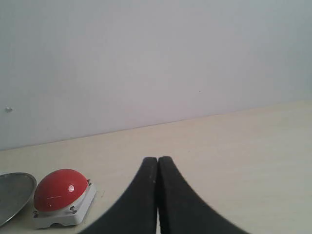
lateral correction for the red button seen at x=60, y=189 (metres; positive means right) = -0.16
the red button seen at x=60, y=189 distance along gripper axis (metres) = 0.23
